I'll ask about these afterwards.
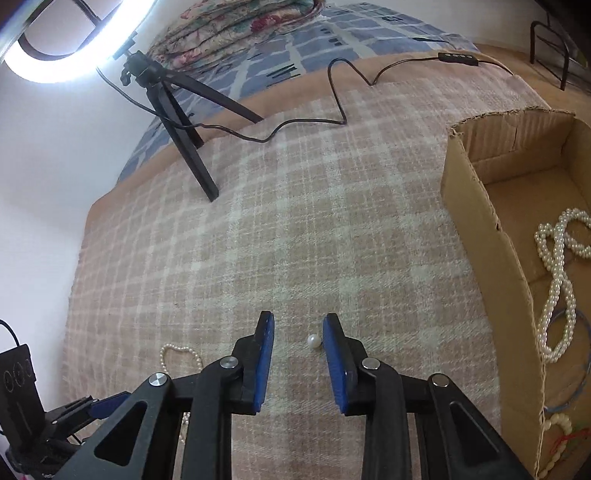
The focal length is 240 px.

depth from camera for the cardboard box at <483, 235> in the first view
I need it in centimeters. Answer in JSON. {"answer_cm": 9}
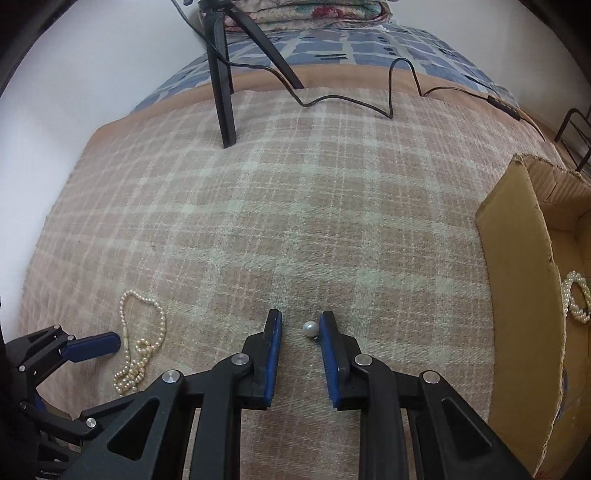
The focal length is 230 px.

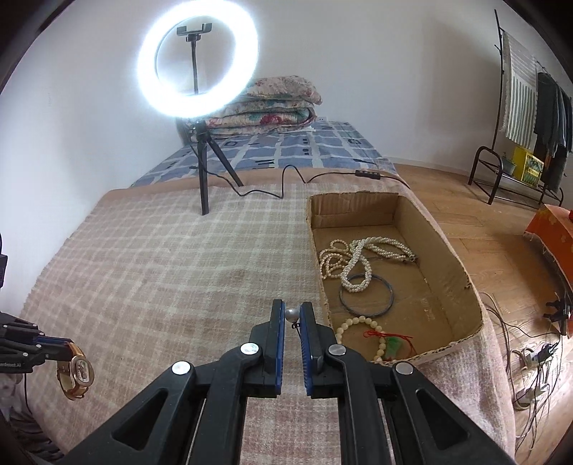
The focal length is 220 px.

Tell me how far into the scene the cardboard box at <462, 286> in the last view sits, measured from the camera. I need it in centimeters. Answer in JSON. {"answer_cm": 20}
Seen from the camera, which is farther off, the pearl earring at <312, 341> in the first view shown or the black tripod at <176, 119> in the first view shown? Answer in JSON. {"answer": "black tripod"}
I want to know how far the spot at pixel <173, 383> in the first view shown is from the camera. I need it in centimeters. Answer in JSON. {"answer_cm": 6}
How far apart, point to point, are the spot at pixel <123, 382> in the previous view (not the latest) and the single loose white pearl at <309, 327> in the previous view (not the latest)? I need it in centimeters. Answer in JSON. {"answer_cm": 15}
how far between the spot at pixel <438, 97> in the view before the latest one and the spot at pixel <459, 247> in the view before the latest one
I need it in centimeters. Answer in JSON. {"answer_cm": 23}
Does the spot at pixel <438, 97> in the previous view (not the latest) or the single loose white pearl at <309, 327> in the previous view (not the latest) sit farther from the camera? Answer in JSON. {"answer": "spot at pixel <438, 97> in the previous view (not the latest)"}
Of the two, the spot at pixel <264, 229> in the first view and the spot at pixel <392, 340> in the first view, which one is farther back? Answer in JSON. {"answer": "spot at pixel <264, 229> in the first view"}
